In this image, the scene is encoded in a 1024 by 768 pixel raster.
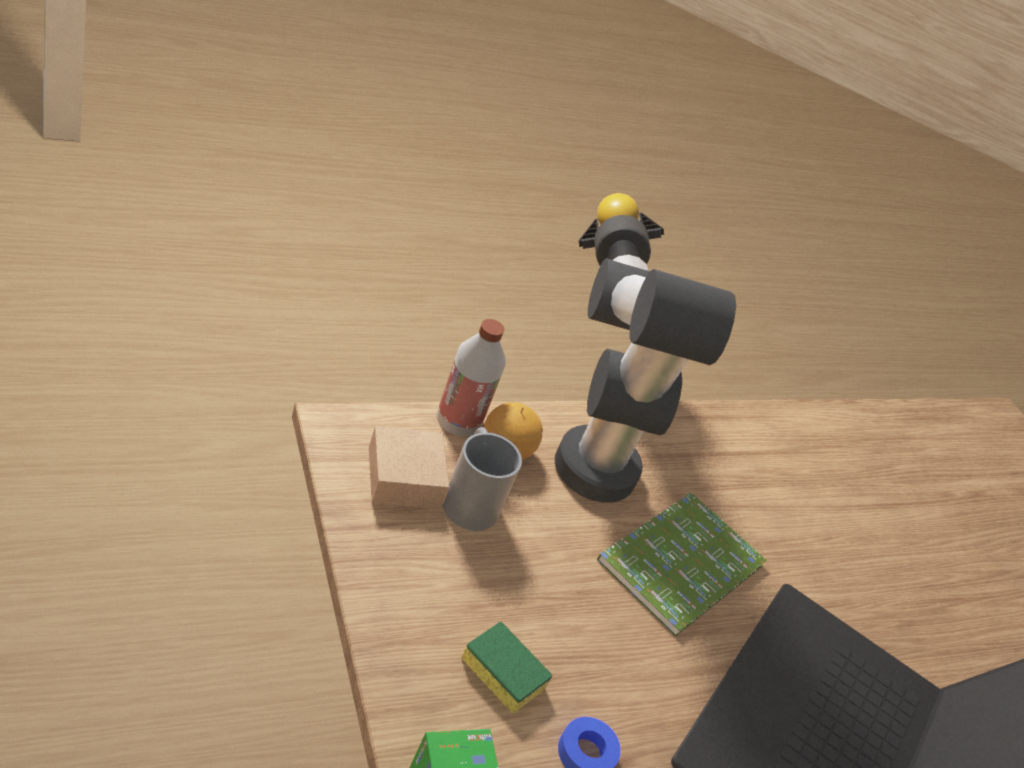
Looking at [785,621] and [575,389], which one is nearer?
[785,621]

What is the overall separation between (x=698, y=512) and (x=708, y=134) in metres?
2.487

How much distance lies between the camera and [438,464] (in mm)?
1377

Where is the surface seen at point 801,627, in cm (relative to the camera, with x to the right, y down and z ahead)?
(36.1, 30.4, 139.6)

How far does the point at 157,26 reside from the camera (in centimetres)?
320.8

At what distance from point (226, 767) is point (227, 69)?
2.098m

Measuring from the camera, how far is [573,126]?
11.475 ft

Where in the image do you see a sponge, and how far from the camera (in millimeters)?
[506,666], 1208 millimeters

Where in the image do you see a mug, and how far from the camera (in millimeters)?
(478, 489), 1323 millimeters

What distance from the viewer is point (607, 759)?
1171 mm

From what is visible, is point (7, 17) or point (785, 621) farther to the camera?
point (7, 17)

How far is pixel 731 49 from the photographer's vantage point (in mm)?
4326

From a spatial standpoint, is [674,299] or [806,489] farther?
[806,489]

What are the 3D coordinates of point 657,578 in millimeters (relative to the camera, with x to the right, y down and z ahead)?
(180, 241, 1385)

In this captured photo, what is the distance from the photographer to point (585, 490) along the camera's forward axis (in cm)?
145.6

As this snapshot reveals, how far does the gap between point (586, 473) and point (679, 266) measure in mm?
1731

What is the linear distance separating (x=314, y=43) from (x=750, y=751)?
274.1 cm

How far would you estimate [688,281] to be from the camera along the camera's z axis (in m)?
1.264

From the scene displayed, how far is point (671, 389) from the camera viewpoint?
137.7cm
